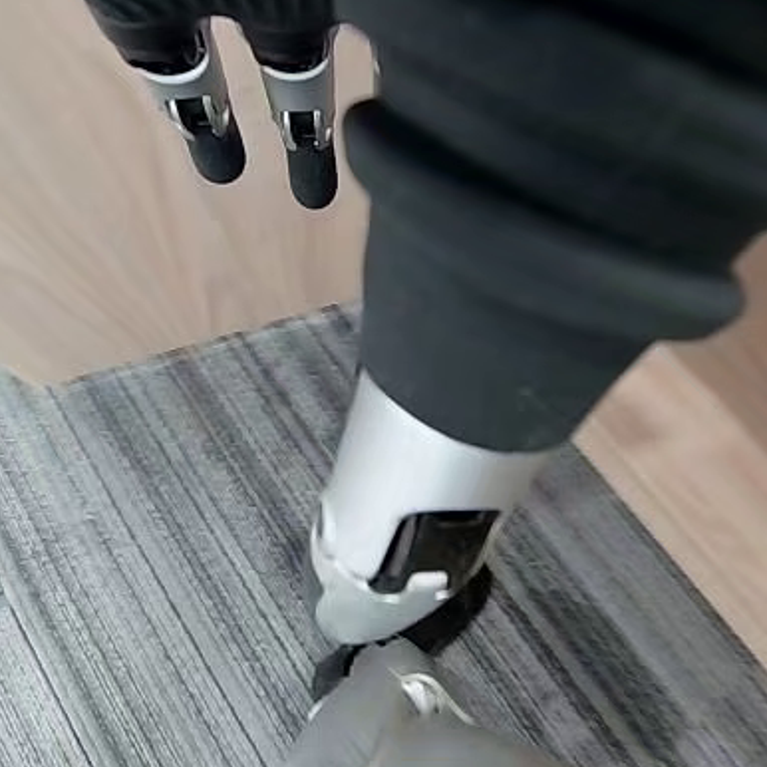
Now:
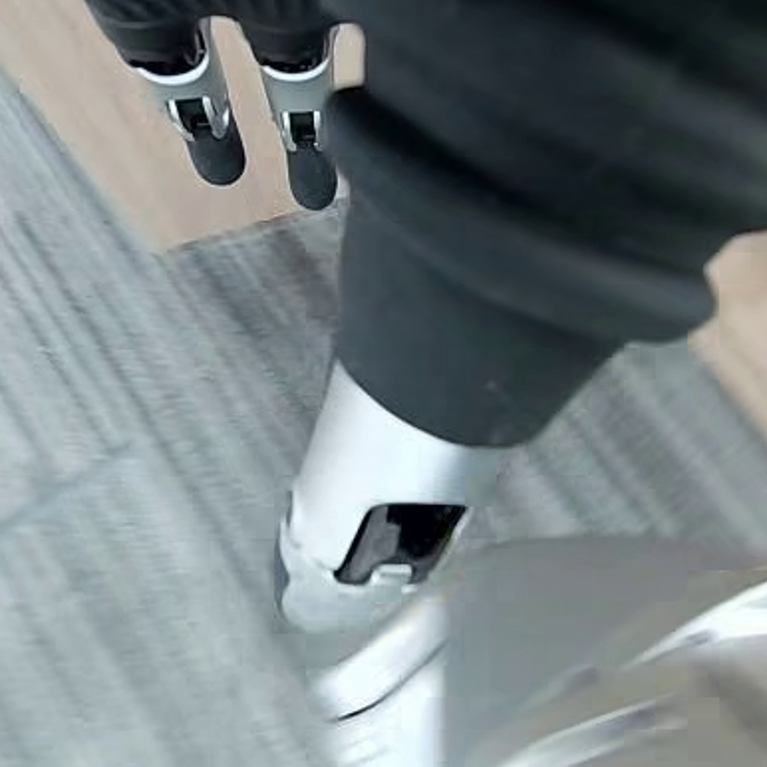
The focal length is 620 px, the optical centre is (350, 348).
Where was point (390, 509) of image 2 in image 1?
on the gripper
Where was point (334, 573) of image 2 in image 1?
on the gripper
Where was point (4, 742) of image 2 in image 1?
out of view
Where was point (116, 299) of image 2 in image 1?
[2, 435]
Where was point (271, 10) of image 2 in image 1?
on the gripper
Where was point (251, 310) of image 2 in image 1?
[142, 445]
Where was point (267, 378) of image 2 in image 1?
[154, 518]
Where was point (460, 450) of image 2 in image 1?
on the gripper
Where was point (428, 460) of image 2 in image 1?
on the gripper
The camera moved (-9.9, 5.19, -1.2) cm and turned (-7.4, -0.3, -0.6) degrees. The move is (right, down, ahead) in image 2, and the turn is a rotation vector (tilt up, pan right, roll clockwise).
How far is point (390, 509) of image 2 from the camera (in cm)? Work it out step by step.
Match in image 1: it moves with the camera, so can't triangulate
Estimated depth ≈ 8.7 cm
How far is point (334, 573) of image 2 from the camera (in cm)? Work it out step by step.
Match in image 1: it moves with the camera, so can't triangulate
Estimated depth ≈ 10.6 cm
